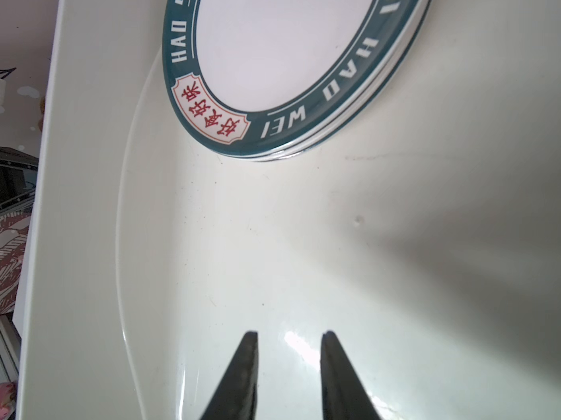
[request] Along the approach direction, how far is the plate at (286, 35) past the fingertips? Use a full sentence.
[reply] Only counting the approach direction, the plate at (286, 35) is forward of the fingertip plane by 0.109 metres.
[request] Estimate the left/right move needed to align the gripper with the plate at (286, 35). Use a full sentence.
[reply] Taken left-right from the claw, the plate at (286, 35) is located 0.001 metres to the right.
[request] Is the plate at (286, 35) higher or lower than the gripper's aim point in the wrist camera, and by what distance? Use a full sentence.
[reply] The gripper's vertical error to the plate at (286, 35), expressed in its own frame, is 0.093 metres up.
